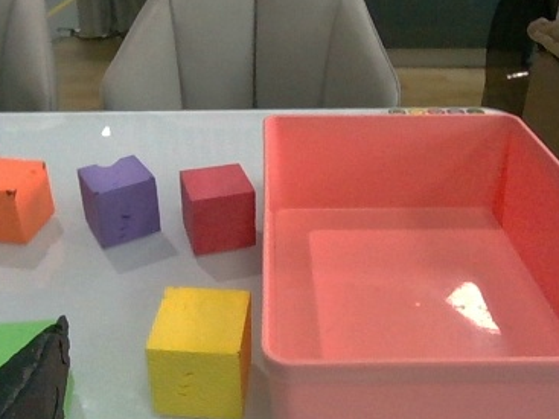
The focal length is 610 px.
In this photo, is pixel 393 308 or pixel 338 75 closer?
pixel 393 308

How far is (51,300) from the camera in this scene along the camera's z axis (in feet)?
1.680

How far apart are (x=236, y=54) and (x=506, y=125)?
0.585m

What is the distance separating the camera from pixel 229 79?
3.522 feet

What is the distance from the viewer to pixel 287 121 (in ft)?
1.961

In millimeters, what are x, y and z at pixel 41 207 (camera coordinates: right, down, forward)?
(-238, -2, 595)

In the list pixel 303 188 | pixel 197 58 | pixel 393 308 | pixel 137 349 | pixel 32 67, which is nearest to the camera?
pixel 137 349

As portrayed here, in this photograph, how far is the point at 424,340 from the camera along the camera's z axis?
0.481m

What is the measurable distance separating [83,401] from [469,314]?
1.019 feet

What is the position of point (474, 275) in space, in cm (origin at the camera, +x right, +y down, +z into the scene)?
(17.4, 5.9, 55.4)

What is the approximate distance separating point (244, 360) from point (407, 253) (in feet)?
0.759

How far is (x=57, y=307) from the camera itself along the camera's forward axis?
505mm

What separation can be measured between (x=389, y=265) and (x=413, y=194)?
0.353 feet

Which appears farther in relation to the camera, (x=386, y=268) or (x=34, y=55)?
(x=34, y=55)

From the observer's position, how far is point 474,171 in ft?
2.050

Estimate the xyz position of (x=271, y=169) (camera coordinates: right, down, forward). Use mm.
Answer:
(-8, -38, 573)

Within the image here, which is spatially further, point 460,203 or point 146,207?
point 460,203

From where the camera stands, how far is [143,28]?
3.256ft

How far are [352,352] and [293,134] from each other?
0.764 feet

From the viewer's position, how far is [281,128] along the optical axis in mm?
601

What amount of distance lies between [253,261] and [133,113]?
414 millimetres

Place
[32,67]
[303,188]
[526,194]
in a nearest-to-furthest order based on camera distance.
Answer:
[526,194] → [303,188] → [32,67]

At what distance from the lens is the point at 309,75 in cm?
106.2
